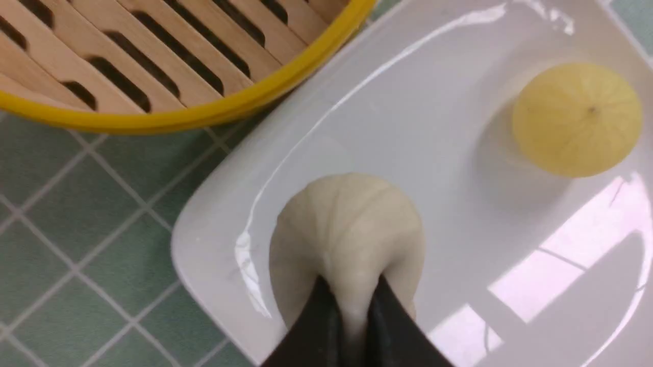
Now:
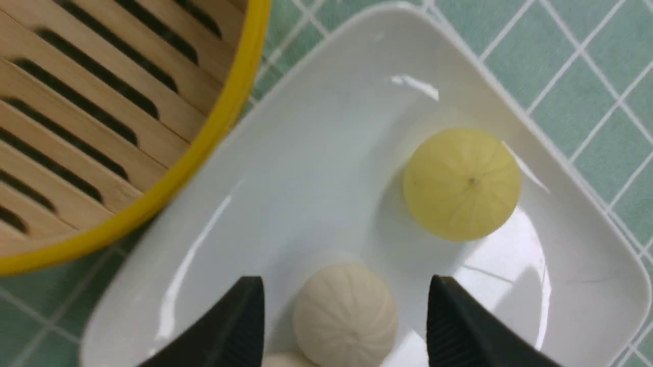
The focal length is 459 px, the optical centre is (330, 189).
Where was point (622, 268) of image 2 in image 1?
out of view
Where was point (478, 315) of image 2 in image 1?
on the gripper
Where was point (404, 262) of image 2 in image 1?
[497, 198]
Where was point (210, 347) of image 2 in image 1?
on the gripper
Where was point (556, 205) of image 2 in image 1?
out of view
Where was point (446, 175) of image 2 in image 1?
[566, 101]
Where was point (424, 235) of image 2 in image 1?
[522, 173]
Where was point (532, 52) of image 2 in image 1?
out of view
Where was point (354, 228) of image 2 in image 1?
[451, 154]
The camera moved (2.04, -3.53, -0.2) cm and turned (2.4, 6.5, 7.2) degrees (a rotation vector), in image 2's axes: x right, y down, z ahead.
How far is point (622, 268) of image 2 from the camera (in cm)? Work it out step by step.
Match in image 1: out of view, so can't triangulate
Depth ≈ 29.0 cm
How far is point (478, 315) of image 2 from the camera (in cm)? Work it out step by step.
Match in image 1: it moves with the camera, so can't triangulate
Depth ≈ 9.6 cm
